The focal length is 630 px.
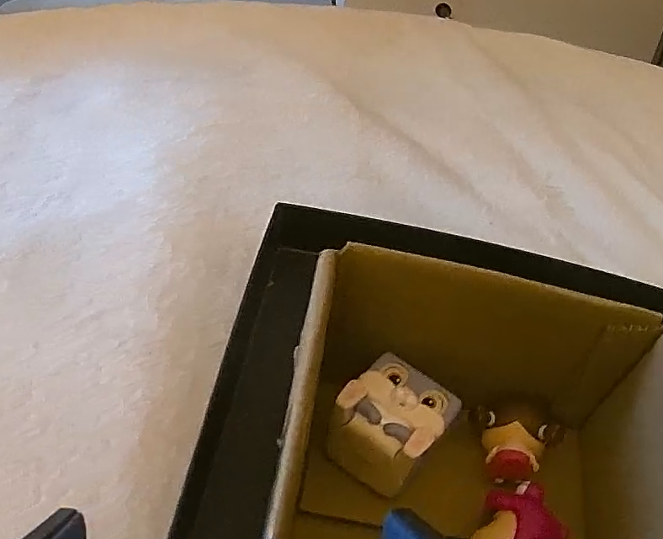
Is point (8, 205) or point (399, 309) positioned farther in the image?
point (8, 205)

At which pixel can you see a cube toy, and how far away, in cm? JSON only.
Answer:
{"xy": [391, 420], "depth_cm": 25.6}

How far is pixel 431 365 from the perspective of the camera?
288mm

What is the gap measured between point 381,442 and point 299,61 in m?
0.421

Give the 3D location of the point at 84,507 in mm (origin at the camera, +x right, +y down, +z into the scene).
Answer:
(-114, 109, 258)

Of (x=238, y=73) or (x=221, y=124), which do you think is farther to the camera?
(x=238, y=73)

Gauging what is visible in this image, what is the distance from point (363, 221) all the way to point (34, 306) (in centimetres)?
20.0

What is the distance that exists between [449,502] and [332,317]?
0.337ft

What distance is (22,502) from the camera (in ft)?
0.837

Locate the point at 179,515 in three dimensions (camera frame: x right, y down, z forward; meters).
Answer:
(-0.062, 0.102, 0.241)

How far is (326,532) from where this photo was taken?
260 millimetres

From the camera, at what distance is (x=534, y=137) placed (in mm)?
530

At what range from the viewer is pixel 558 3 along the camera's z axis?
5.135 ft

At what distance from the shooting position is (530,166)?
0.499m

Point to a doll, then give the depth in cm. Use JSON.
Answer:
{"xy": [517, 475], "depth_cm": 26.9}

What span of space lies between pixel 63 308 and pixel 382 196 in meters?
0.231

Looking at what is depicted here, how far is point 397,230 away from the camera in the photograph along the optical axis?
1.196 ft

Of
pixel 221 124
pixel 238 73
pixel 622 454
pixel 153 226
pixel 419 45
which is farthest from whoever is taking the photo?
pixel 419 45

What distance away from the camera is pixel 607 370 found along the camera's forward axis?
0.895 ft
